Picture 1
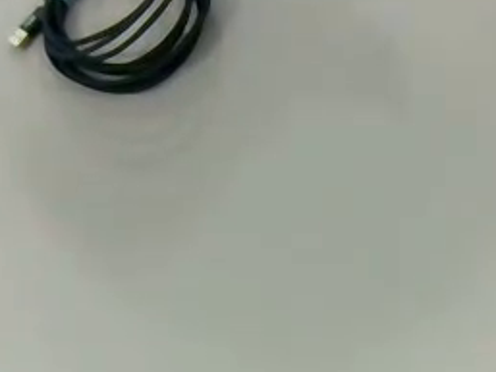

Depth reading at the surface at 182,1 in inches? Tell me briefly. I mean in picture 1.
Roughly 19.1 inches from the viewpoint.
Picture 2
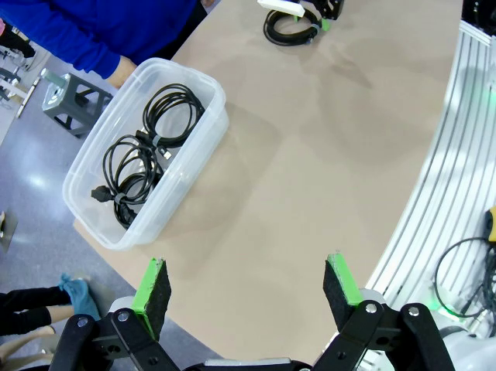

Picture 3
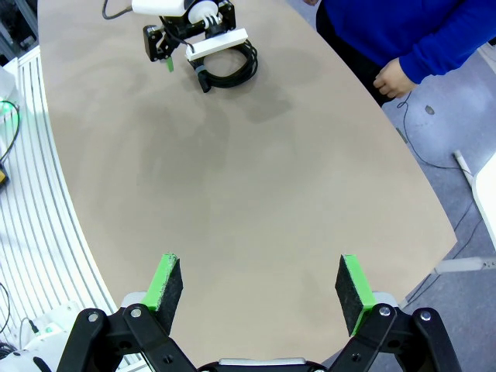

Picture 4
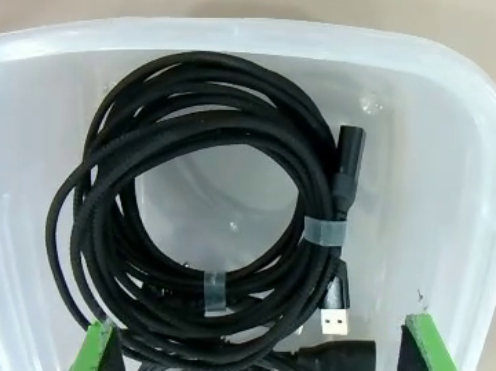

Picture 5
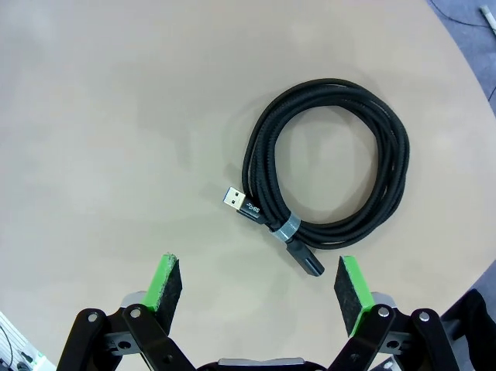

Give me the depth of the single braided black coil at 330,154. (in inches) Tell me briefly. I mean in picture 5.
Roughly 7.9 inches.
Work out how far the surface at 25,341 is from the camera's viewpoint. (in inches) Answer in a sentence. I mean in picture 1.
The camera is 17.0 inches from the surface at 25,341.
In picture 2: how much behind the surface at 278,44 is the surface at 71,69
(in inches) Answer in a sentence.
I'd say 61.0 inches.
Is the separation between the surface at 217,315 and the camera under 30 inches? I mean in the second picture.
Yep.
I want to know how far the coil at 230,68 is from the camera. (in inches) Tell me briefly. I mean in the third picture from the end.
19.9 inches or so.
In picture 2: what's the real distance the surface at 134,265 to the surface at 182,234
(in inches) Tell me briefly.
~5.1 inches
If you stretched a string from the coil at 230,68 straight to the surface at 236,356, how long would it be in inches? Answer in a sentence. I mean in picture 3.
It comes to 20.0 inches.
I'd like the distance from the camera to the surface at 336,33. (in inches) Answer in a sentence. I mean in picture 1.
The depth is 18.2 inches.
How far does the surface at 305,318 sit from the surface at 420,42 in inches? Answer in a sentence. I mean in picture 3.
That's roughly 25.2 inches.
